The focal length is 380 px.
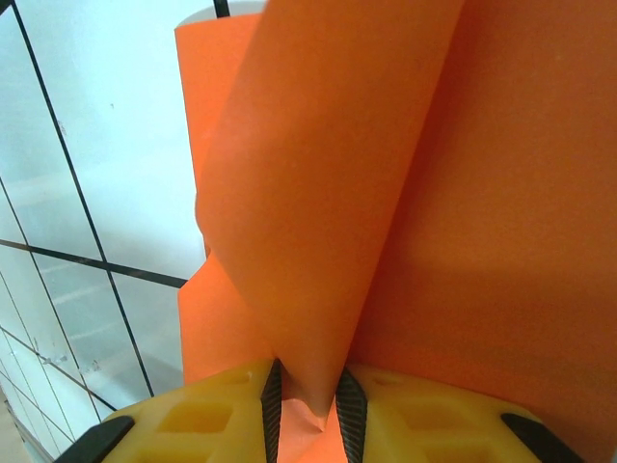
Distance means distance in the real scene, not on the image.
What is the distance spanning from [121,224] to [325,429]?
0.096 meters

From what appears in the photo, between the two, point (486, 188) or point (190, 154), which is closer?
point (486, 188)

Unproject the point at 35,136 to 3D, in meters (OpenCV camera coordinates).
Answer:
(-0.112, -0.041, 0.154)

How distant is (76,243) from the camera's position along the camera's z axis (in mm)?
167

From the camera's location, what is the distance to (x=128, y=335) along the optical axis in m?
0.168

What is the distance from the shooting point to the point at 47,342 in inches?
10.70

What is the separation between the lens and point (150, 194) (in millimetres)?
115

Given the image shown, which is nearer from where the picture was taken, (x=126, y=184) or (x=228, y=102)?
(x=228, y=102)

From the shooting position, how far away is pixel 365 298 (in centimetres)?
7.7

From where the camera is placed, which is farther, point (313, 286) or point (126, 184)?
point (126, 184)

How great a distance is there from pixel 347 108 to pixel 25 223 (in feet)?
0.702

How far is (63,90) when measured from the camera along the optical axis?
0.414ft

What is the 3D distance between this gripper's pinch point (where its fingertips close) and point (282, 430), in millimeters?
24

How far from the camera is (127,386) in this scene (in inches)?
7.63

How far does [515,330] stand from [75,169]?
0.493 ft

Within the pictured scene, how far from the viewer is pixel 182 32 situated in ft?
0.264

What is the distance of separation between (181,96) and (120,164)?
42 mm

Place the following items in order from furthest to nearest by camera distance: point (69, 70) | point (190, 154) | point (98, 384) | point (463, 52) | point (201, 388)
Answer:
point (98, 384) > point (69, 70) > point (190, 154) > point (201, 388) > point (463, 52)

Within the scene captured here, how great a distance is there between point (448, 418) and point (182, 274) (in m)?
0.086

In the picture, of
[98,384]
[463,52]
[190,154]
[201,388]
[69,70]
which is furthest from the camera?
[98,384]

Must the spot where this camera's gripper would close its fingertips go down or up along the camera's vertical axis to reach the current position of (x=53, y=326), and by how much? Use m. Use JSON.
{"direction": "down", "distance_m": 0.025}

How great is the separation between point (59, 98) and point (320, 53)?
11.3 cm

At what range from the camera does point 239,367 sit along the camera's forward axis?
0.083 metres

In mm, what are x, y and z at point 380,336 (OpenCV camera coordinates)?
(15, 21, 80)

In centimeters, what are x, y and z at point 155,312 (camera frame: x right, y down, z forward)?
(-5.7, 2.9, 14.2)

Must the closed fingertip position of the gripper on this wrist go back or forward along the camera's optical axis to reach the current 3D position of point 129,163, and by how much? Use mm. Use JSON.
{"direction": "forward", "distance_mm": 23}

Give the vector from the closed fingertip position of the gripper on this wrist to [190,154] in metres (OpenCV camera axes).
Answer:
(-0.032, -0.055, 0.004)
